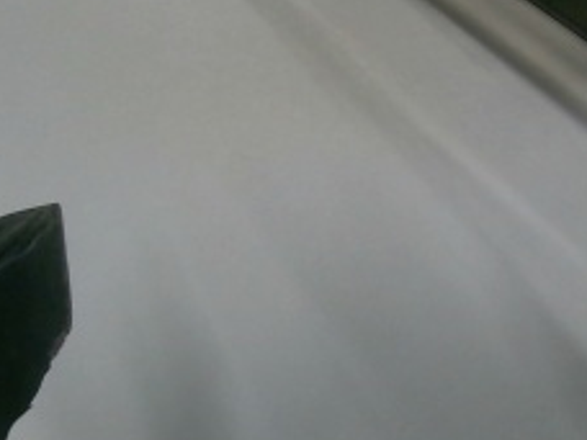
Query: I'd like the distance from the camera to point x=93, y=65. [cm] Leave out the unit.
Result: 21.8
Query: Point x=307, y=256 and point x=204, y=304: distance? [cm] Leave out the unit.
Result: 3.4
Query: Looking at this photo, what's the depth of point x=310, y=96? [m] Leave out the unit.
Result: 0.212
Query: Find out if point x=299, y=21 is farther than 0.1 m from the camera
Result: yes
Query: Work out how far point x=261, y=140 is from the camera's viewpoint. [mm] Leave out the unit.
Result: 198
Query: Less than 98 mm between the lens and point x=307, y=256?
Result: no
